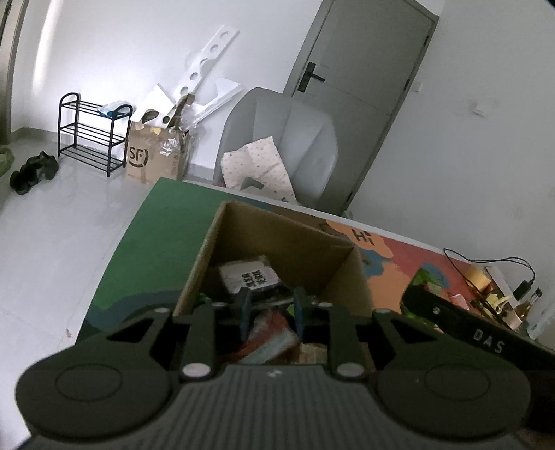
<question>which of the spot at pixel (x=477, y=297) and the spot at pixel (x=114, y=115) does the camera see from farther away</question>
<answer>spot at pixel (x=114, y=115)</answer>
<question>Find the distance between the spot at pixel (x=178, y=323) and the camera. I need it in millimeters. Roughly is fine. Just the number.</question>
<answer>89</answer>
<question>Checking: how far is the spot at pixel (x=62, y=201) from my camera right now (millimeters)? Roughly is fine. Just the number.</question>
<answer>1208</answer>
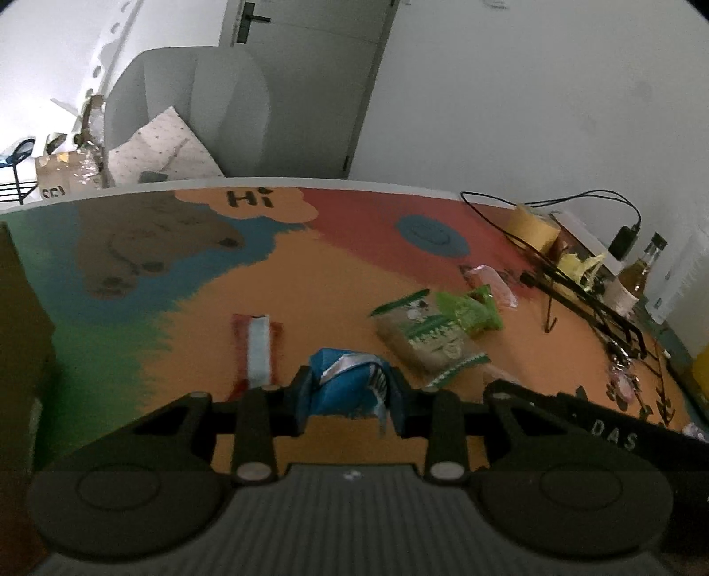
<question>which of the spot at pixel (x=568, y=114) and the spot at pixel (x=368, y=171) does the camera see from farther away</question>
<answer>spot at pixel (x=368, y=171)</answer>
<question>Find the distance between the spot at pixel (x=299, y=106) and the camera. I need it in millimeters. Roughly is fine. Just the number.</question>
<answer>1568</answer>
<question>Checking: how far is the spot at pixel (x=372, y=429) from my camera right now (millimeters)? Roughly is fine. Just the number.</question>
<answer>185</answer>
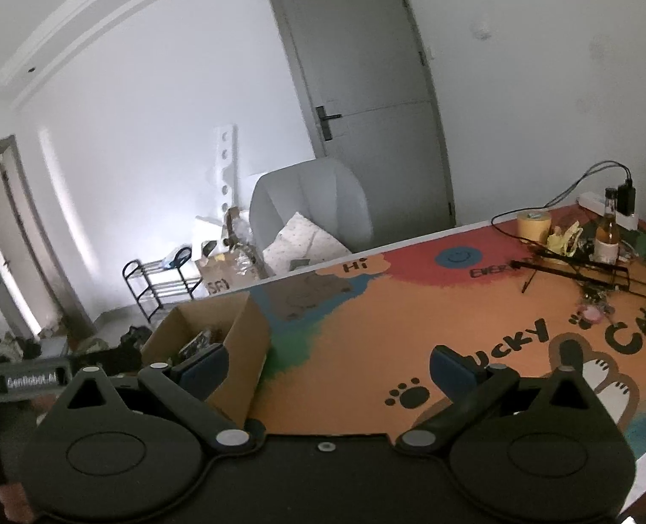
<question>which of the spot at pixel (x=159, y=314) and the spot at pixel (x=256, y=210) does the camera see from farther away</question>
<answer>spot at pixel (x=159, y=314)</answer>
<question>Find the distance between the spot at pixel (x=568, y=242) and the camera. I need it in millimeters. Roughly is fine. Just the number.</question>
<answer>466</answer>
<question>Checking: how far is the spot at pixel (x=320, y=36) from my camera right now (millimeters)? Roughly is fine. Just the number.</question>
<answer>1648</answer>
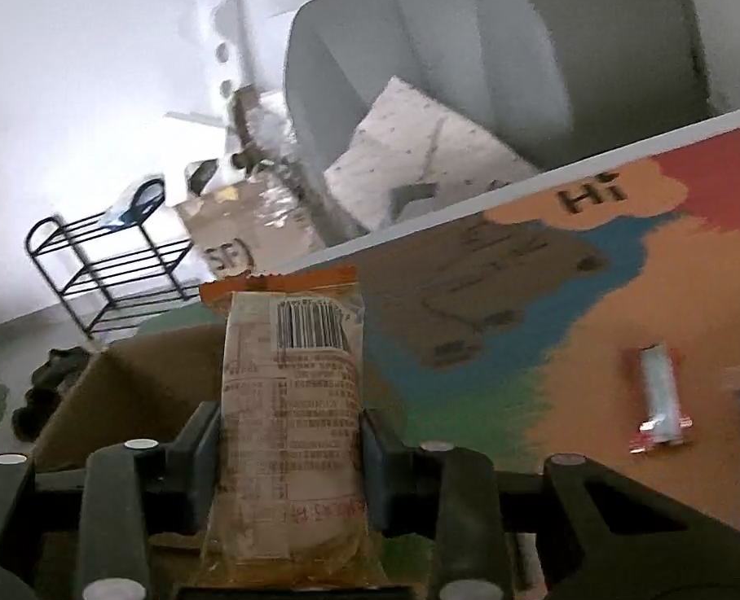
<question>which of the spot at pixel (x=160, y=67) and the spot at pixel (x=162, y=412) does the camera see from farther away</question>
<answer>spot at pixel (x=160, y=67)</answer>
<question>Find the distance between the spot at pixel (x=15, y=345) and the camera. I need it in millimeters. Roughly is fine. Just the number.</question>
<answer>2444</answer>
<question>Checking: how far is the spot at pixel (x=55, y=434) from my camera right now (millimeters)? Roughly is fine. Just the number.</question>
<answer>281</answer>
